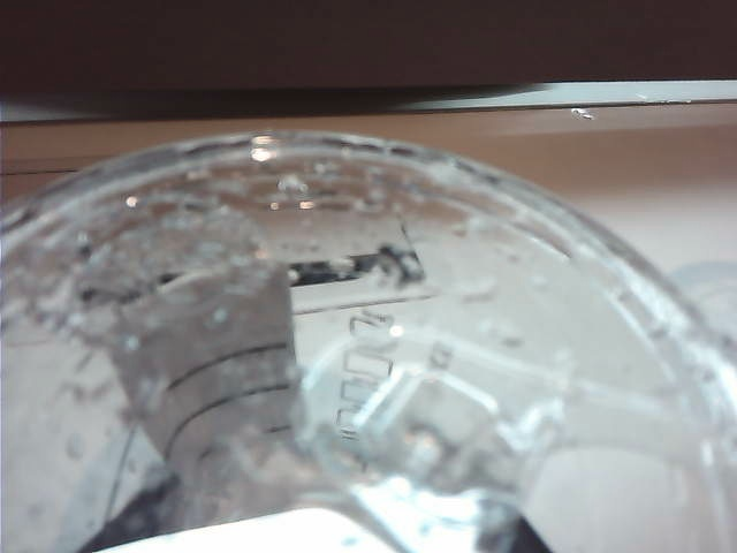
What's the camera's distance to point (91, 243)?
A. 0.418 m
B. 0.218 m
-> B
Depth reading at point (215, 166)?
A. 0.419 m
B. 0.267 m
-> B
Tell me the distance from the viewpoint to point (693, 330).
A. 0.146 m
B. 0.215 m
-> B
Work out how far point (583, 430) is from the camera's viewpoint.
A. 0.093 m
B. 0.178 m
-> B
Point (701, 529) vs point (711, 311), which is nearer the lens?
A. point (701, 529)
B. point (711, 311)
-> A
